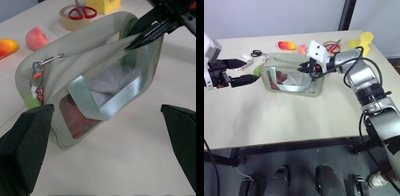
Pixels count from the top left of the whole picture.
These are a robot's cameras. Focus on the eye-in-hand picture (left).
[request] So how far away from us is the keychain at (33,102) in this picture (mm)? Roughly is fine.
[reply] 187
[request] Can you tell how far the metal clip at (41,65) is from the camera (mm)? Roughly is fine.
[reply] 193
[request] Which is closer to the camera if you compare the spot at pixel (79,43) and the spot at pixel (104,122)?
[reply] spot at pixel (79,43)
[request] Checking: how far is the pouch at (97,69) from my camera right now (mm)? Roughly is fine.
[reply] 215
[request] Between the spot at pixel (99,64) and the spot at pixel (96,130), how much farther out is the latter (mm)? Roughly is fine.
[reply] 84
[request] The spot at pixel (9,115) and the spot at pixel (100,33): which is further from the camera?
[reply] spot at pixel (9,115)
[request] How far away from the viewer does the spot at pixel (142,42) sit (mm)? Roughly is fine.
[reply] 226
